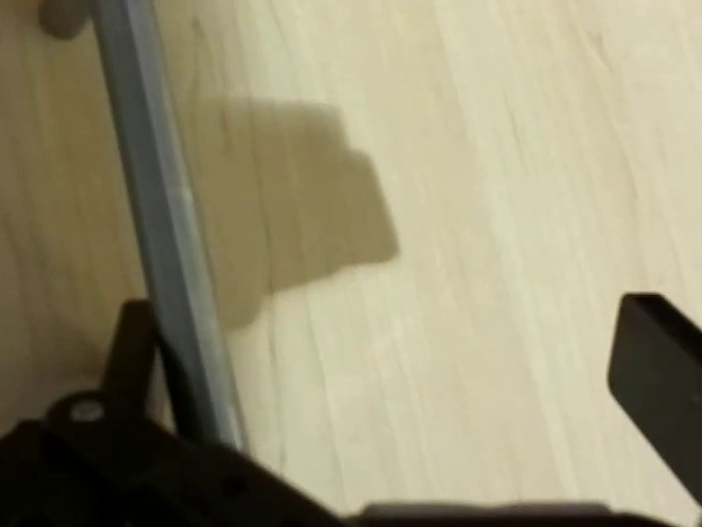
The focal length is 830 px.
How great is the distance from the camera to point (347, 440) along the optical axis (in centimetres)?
20.0

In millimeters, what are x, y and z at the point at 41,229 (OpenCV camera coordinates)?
(-62, -7, 159)

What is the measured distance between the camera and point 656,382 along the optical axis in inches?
6.08

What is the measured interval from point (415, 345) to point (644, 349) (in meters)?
0.072

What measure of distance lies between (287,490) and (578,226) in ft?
0.665

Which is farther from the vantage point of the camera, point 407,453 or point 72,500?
point 407,453

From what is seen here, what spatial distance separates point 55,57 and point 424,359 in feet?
0.389

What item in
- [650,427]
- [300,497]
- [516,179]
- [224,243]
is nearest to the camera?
[300,497]

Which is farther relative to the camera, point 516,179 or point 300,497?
point 516,179

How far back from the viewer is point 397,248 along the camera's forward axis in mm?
225

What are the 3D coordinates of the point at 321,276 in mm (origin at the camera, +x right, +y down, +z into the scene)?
(-8, 3, 207)

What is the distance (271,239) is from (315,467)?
0.055 m

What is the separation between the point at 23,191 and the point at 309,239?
0.243ft

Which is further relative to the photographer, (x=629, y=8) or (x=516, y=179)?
(x=629, y=8)

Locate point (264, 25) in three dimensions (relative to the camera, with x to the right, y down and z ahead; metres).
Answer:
(-0.023, -0.063, 0.214)

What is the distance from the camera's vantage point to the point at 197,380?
0.427ft

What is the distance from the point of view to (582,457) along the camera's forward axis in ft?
0.817

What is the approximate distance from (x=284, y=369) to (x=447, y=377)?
5.1cm

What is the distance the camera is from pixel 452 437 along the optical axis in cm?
22.0

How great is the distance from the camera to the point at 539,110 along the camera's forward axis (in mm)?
277

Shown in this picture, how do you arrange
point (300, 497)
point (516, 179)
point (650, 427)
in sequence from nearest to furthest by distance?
point (300, 497) < point (650, 427) < point (516, 179)

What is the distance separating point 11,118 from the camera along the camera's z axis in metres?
0.161

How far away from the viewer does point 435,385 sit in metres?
0.221
